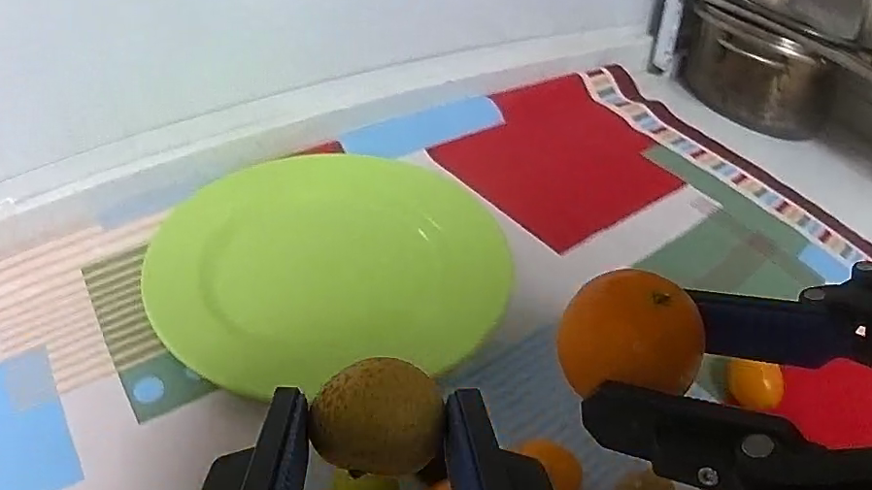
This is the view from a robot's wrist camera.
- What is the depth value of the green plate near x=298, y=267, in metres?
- Estimated at 0.360 metres.
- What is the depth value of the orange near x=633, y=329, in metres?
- Estimated at 0.134 metres.
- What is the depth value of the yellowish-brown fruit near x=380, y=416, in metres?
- Estimated at 0.112 metres.
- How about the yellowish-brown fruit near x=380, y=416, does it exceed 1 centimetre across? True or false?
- true
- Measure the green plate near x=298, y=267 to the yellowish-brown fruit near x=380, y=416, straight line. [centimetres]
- Close to 25.3 centimetres.
